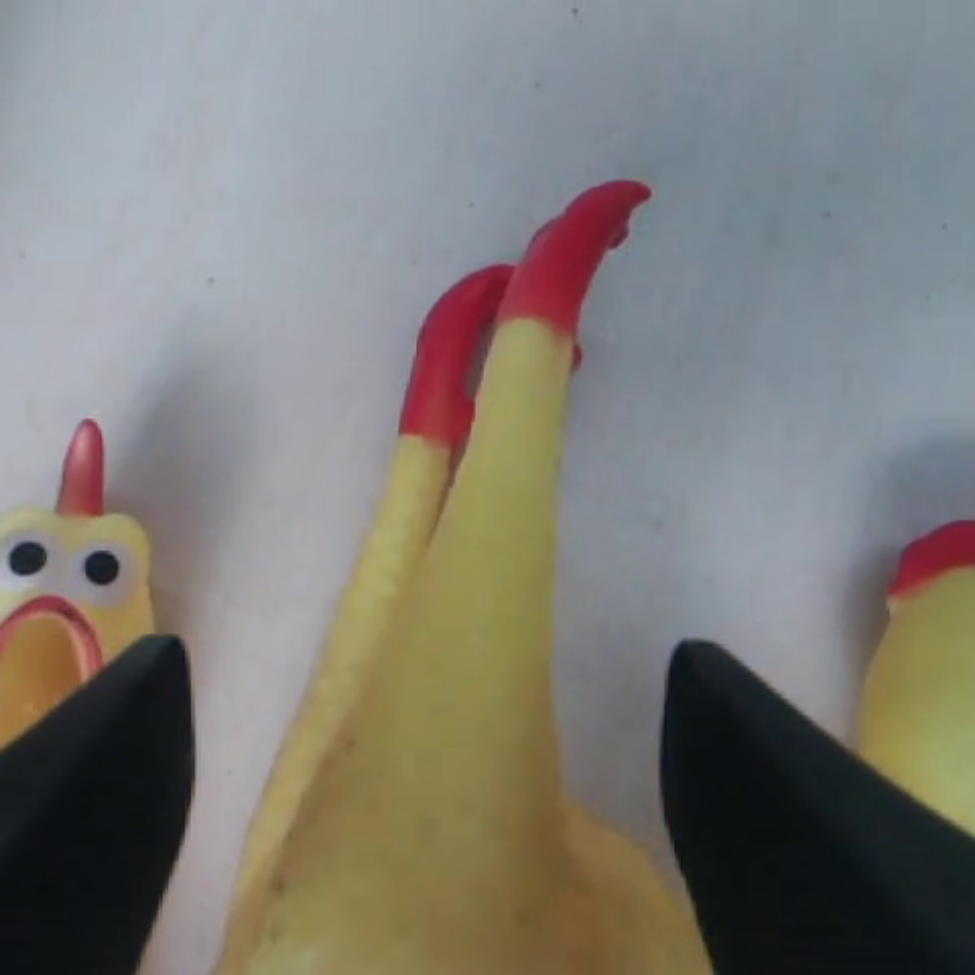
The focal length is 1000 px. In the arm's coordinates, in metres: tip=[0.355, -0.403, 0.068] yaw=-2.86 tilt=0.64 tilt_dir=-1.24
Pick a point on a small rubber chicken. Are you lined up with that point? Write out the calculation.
Small rubber chicken: pixel (59, 600)
Going straight down, the gripper lands at: (443, 718)
Error right in the picture ≈ -0.058 m
Error up in the picture ≈ 0.017 m
Picture right, in the arm's axes = (cos(yaw), sin(yaw)) = (cos(-2.86), sin(-2.86)) = (-0.961, -0.278)
Picture up, in the arm's axes = (-sin(yaw), cos(yaw)) = (0.278, -0.961)
Move = error right × picture right + error up × picture up = -0.058 × (-0.961, -0.278) + 0.017 × (0.278, -0.961) = (0.060, 0.000) m
Target = tip + move = (0.355, -0.403) + (0.060, 0.000) = (0.415, -0.403) m
Distance to move = √(0.060² + 0.000²) = 0.060 m
Lined up (within 0.02 m)? 0.060 ≥ 0.02, so no
